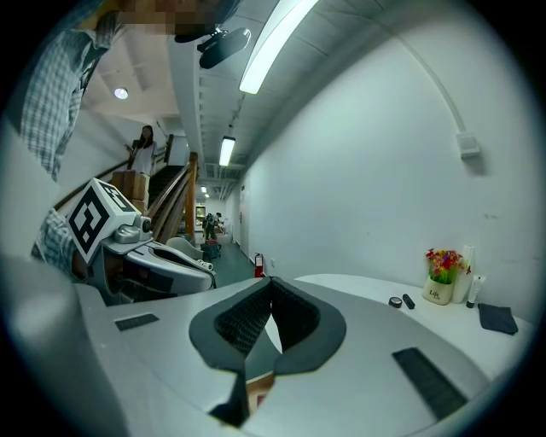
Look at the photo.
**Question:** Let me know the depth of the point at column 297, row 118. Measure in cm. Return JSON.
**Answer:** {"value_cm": 124.1}

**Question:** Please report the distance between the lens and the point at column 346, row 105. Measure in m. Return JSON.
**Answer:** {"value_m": 0.662}

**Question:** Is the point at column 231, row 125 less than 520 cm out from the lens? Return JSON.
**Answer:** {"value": true}

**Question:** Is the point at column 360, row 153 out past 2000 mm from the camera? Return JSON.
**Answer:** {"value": false}

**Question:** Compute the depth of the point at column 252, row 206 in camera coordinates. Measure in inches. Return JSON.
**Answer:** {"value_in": 107.6}

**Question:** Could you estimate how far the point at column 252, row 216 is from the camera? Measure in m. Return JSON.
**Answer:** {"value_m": 2.789}

